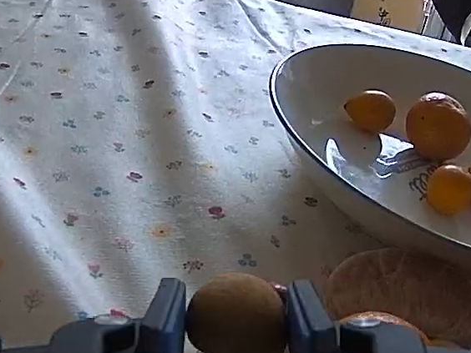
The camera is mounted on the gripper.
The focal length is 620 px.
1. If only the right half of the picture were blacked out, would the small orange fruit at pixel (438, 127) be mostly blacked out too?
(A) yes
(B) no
A
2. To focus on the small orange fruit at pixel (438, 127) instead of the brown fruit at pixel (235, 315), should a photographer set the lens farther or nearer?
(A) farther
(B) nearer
A
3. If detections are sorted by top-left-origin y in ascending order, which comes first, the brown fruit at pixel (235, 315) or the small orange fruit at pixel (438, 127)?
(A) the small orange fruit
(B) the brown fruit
A
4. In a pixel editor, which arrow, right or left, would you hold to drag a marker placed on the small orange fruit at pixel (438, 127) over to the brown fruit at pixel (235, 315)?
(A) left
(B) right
A
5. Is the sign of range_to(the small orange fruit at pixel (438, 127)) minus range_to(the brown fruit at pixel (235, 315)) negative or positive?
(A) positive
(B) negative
A
